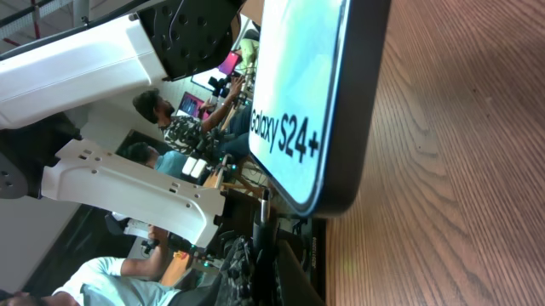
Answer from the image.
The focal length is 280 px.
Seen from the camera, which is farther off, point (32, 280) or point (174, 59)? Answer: Point (32, 280)
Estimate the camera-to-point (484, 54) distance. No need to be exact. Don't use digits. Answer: Twelve inches
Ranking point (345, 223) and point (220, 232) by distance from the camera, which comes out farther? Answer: Point (345, 223)
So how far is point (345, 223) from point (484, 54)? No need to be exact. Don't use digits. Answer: Ten inches
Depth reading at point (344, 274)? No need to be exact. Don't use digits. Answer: Fourteen inches
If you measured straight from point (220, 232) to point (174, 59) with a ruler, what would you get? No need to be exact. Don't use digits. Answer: Eight inches
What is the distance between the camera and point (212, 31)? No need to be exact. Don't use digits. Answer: Eight inches
